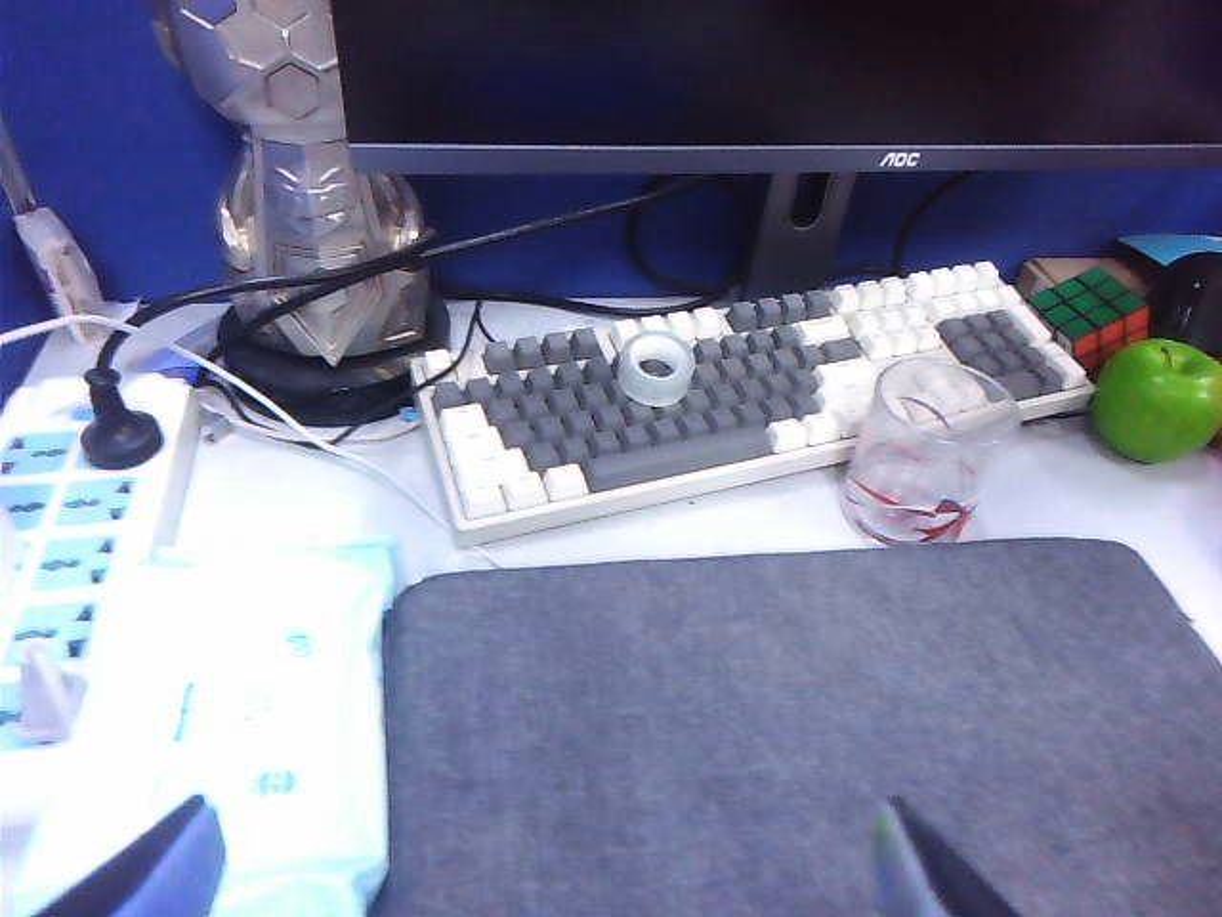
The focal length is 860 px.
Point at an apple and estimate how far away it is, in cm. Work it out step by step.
Pixel: (1156, 409)
Edge pixels: (1156, 339), (1156, 461)
Size in pixels = 461 - 339 = 122 px
True size ≈ 8.1 cm
Depth = focal length × true size / size in pixels = 860 × 8.1 / 122 = 57.1 cm
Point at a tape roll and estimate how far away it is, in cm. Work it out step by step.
Pixel: (655, 358)
Edge pixels: (617, 368), (694, 368)
Size in pixels = 694 - 617 = 77 px
True size ≈ 4.7 cm
Depth = focal length × true size / size in pixels = 860 × 4.7 / 77 = 52.5 cm
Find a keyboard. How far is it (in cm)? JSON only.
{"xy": [541, 444], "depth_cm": 50.0}
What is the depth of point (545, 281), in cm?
68.1
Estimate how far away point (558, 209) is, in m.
0.64
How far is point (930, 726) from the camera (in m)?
0.40
